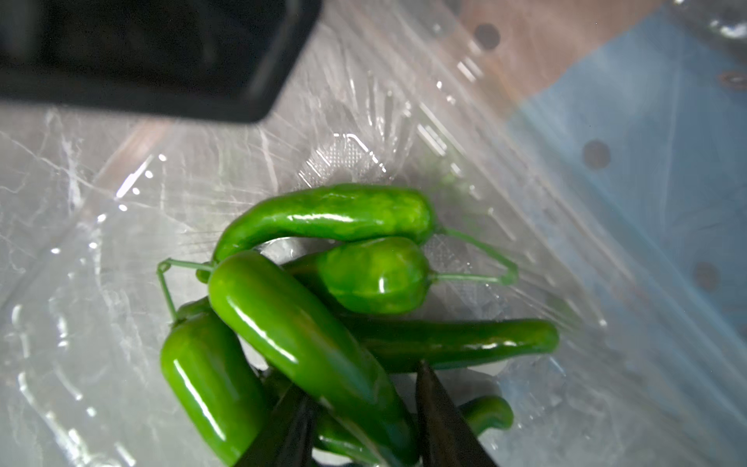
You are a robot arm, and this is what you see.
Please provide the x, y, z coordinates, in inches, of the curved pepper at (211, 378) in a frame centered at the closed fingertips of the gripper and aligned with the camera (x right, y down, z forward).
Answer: [-2.1, -0.1, -0.1]
